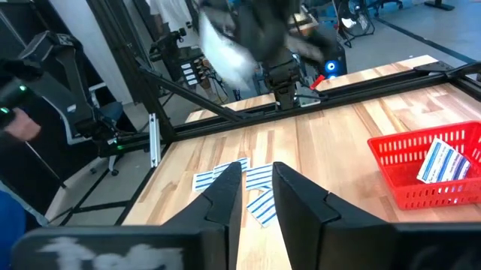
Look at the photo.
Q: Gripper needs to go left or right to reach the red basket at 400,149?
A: right
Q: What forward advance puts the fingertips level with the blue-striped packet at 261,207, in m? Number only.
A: 0.257
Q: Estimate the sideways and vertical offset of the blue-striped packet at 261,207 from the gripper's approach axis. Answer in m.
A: 0.029 to the right, then 0.214 down
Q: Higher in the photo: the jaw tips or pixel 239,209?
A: the jaw tips
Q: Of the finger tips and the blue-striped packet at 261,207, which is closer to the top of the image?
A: the finger tips
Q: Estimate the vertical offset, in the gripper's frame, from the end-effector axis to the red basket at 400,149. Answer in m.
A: 0.106 down
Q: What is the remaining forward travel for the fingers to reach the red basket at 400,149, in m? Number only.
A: 0.261
